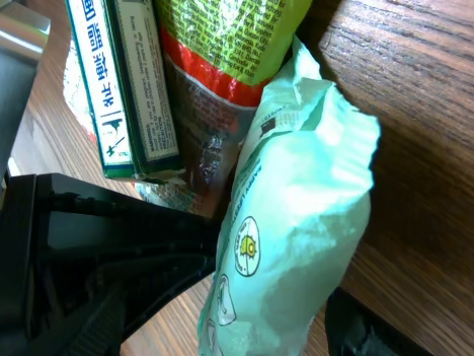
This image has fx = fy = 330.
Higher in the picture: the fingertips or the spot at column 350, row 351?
The fingertips.
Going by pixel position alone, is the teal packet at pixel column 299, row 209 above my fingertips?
Yes.
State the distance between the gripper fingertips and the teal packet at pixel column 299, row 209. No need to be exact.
About 4 centimetres.
